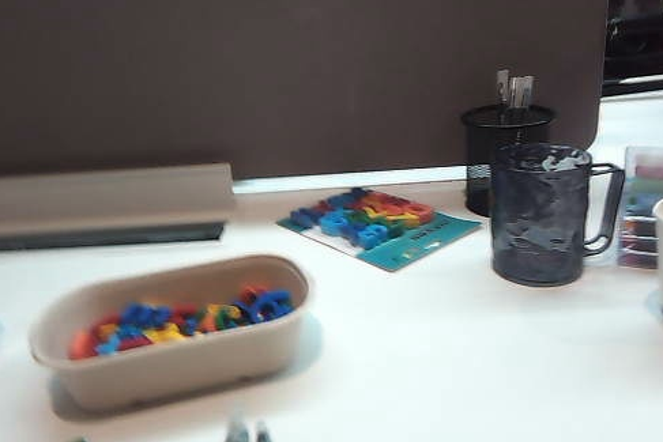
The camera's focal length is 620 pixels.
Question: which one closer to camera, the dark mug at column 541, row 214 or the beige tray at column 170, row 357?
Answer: beige tray

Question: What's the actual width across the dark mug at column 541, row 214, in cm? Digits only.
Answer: 10.5

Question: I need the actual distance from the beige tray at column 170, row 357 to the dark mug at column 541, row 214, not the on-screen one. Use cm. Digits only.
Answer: 29.3

